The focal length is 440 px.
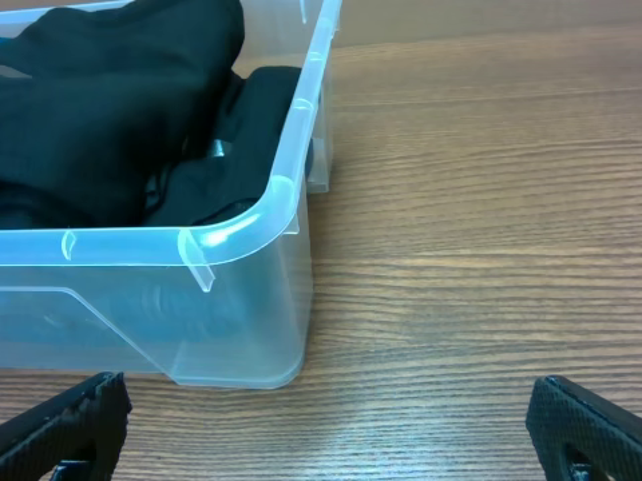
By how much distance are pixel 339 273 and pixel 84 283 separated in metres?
0.164

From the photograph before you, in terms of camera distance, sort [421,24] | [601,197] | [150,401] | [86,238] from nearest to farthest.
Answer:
[86,238] < [150,401] < [601,197] < [421,24]

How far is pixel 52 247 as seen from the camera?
14.7cm

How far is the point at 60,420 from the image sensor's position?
0.073 meters

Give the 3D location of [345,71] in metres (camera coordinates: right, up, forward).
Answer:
(0.030, 0.203, 0.519)

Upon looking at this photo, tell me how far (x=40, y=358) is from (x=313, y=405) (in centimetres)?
16.3

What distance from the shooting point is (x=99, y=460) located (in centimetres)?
8.5

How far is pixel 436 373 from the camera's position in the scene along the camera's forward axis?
0.779ft

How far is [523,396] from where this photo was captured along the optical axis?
22.2cm

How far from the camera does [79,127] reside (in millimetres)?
198

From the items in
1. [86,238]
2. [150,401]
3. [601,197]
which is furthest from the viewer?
[601,197]

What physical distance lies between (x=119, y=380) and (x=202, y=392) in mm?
166

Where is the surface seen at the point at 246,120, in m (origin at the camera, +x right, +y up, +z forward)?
(-0.043, 0.070, 0.255)

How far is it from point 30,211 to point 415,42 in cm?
50.9

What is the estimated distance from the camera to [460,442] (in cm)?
21.1

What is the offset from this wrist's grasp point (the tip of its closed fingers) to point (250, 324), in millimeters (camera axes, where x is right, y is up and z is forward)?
(-32, -2, 96)

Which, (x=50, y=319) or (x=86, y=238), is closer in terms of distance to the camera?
(x=86, y=238)

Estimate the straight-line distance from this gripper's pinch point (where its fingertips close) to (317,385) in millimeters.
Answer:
154

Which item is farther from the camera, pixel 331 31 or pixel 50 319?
pixel 331 31

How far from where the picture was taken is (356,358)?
250 mm

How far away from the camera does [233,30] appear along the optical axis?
286 mm

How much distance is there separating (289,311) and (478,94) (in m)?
0.349

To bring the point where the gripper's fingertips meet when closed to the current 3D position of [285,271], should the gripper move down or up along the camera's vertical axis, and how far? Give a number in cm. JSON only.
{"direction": "up", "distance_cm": 2.1}

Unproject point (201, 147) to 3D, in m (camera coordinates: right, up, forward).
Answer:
(-0.070, 0.055, 0.256)

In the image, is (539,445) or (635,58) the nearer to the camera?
(539,445)

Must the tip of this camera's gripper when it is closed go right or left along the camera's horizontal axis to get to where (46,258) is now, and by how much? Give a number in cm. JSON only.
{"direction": "left", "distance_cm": 9.4}

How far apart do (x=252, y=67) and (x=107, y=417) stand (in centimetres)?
33.1
